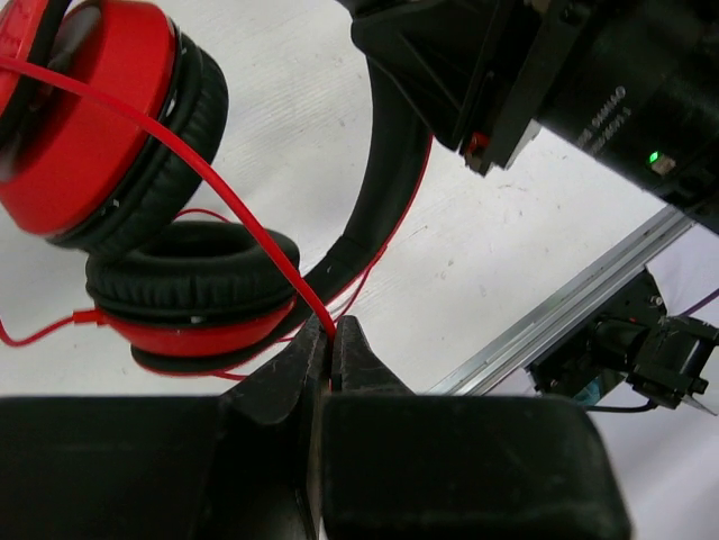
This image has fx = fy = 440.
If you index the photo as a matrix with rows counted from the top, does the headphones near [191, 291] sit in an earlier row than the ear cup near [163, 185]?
No
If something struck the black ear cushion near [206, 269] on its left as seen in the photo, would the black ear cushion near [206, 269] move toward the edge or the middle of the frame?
The middle
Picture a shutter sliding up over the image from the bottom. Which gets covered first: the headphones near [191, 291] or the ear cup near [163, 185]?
The headphones
